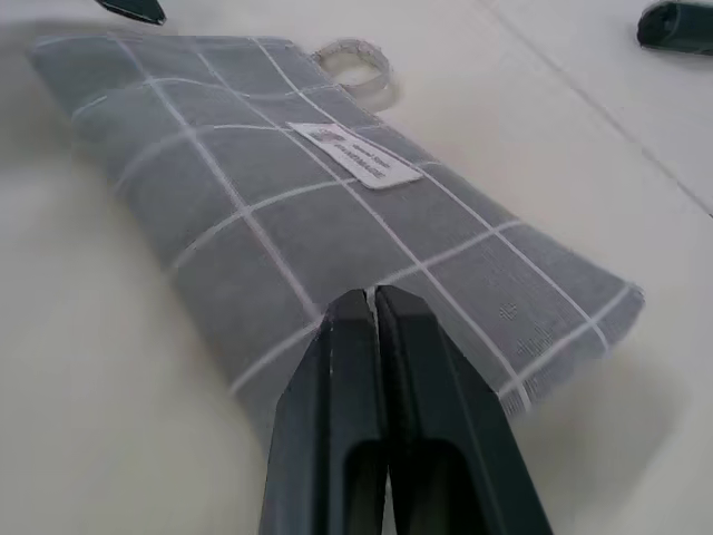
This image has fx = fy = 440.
[request] Compute the depth of the spot at pixel (x=135, y=145) in camera coordinates. In m, please. Round it.
[reply] 0.15 m.
[request] Compute the depth of the spot at pixel (x=308, y=202) in camera coordinates. In m, please. Round it.
[reply] 0.13 m.
[request] Compute the depth of the spot at pixel (x=133, y=143) in camera coordinates. In m, please. Round it.
[reply] 0.15 m.
[request] Compute the depth of the spot at pixel (x=218, y=291) in camera coordinates. In m, please. Round it.
[reply] 0.12 m.
